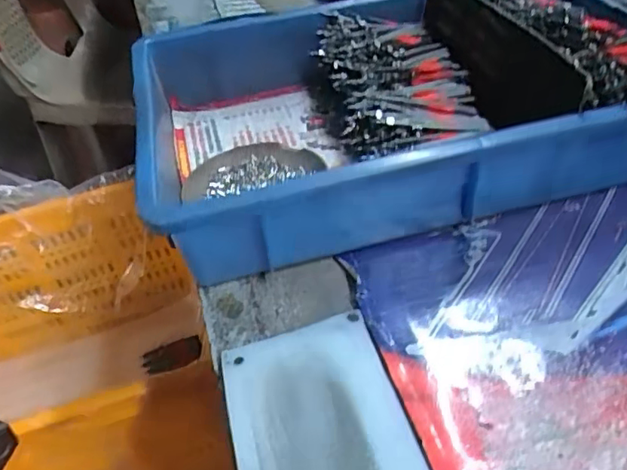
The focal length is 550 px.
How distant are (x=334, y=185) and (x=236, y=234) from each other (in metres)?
0.07

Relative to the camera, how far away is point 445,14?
569 mm

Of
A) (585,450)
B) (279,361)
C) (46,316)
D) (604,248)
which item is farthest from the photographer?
(46,316)

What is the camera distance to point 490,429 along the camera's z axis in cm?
29.2

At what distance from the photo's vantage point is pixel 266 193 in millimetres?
339

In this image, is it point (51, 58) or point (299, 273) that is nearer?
point (299, 273)

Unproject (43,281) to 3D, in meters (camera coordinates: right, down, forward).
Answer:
(-0.377, 0.066, 0.786)

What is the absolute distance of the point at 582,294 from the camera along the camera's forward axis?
1.171 ft

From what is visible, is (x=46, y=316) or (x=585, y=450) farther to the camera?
(x=46, y=316)

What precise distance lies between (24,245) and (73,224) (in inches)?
2.73

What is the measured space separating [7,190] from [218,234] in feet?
1.55

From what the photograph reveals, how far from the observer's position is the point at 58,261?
2.539 feet

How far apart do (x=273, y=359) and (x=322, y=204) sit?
10.2 centimetres

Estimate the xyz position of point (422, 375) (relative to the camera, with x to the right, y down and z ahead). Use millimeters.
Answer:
(64, 83, 321)

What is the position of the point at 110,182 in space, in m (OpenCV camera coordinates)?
(-0.269, -0.068, 0.750)

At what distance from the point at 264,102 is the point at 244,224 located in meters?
0.26

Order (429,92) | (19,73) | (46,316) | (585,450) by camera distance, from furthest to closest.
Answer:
1. (19,73)
2. (46,316)
3. (429,92)
4. (585,450)

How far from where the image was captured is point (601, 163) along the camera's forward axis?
15.85 inches

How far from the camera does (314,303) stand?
37.7 cm

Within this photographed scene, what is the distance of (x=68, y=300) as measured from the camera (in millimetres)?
813

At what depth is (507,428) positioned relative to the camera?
29.2cm

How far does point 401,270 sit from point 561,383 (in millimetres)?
127

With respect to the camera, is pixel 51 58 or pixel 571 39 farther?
pixel 51 58
